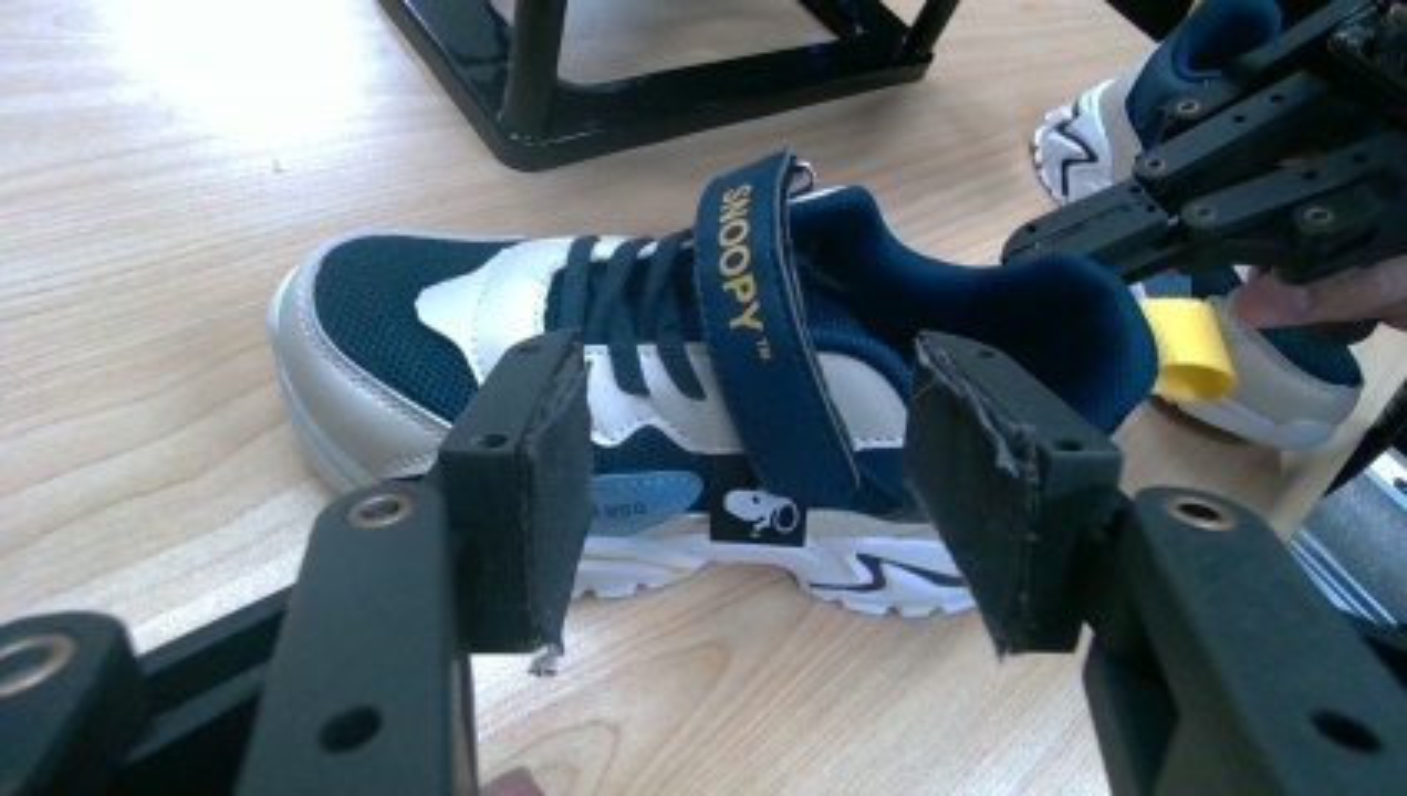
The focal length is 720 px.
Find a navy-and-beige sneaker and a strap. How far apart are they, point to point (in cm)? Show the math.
Navy-and-beige sneaker: at (748, 320), depth ≈ 15.6 cm
Strap: at (794, 436), depth ≈ 16.0 cm
Difference across the image ≈ 2.8 cm
Depth difference = 16.0 − 15.6 = 0.4 cm
Total distance = √(difference across the image² + depth difference²) = √(2.8² + 0.4²) = 2.8 cm
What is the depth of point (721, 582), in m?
0.207
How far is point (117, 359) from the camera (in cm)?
19.0
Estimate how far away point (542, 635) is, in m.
0.082
